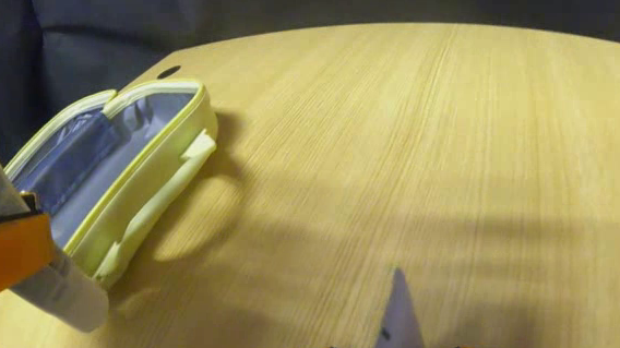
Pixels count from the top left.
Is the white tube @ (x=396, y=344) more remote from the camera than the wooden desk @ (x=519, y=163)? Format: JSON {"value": false}
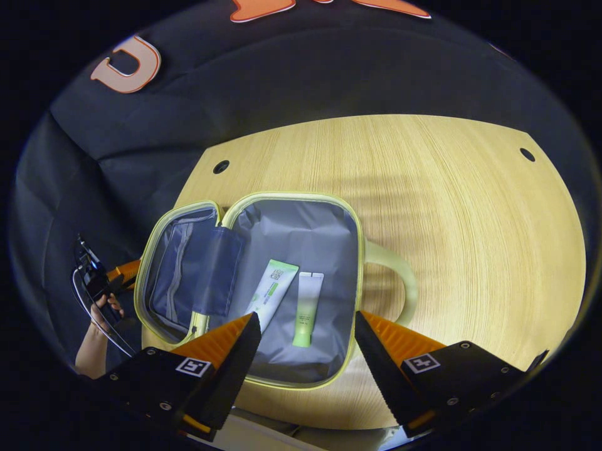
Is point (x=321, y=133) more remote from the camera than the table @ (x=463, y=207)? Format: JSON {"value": true}
